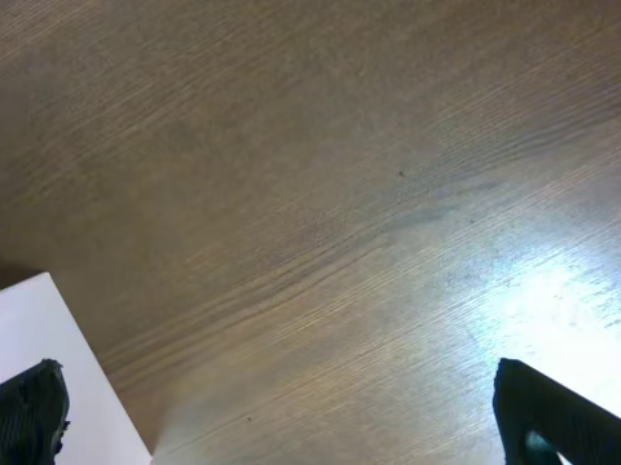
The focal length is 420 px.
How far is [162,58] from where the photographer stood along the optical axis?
30.9 centimetres

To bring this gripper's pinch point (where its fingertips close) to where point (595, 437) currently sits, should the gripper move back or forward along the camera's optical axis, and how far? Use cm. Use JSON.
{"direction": "back", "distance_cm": 2.4}

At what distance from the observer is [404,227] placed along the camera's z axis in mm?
342

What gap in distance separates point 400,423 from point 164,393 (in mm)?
201

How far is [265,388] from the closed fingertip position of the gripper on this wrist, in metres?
0.28

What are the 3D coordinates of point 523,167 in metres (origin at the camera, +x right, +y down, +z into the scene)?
(0.165, -0.051, 0.344)

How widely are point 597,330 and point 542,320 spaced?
0.05 m

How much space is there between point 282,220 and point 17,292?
200 millimetres

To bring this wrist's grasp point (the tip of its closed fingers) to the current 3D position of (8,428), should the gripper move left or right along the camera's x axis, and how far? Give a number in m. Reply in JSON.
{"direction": "left", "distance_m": 0.044}

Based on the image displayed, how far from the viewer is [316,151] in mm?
328

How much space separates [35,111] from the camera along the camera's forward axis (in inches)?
12.02

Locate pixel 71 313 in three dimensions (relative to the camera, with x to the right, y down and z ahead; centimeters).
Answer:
(-19.7, 6.7, 32.8)

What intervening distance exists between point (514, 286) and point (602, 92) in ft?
0.53

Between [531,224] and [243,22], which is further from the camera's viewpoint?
[531,224]

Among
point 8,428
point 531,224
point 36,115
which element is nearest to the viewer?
point 8,428

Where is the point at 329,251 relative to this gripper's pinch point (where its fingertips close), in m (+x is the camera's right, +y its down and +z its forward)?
(0.024, -0.020, 0.245)

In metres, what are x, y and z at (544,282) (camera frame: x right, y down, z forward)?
(0.188, 0.040, 0.358)

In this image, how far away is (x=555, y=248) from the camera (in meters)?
0.35

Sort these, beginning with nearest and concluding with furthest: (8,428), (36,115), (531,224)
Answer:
1. (8,428)
2. (36,115)
3. (531,224)

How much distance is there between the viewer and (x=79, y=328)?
1.084ft

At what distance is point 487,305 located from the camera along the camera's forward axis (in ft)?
1.17

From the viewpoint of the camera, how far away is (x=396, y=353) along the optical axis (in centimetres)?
35.6

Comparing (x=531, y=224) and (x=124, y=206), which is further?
(x=531, y=224)

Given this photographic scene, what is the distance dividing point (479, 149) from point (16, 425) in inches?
13.38

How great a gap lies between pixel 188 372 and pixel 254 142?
0.20m

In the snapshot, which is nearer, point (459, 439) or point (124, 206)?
point (124, 206)

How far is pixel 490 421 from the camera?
37.1cm
